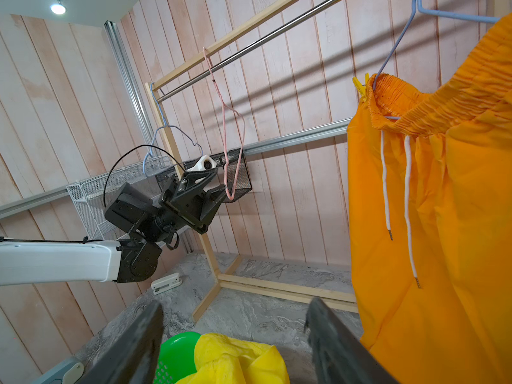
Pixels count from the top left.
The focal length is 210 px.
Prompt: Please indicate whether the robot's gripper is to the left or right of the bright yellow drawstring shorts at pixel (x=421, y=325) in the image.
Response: left

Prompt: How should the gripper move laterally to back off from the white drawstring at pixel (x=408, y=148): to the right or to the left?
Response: left

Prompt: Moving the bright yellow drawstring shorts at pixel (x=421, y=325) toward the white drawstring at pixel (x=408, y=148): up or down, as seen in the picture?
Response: up

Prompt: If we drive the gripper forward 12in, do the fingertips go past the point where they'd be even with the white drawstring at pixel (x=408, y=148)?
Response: yes

